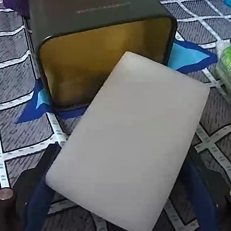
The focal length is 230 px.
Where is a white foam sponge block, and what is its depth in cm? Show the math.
Position in the image: (130, 141)
Endpoints: (83, 116), (181, 165)
Apparent size = √((181 - 83)² + (165 - 116)²) = 110 px
Actual size ≈ 4.9 cm
Depth = focal length · actual size / apparent size = 230 · 4.9 / 110 = 10.2 cm
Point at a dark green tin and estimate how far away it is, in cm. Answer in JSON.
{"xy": [95, 25], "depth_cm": 10.8}
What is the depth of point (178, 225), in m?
0.103
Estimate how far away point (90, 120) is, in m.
0.101
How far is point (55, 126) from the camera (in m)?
0.131
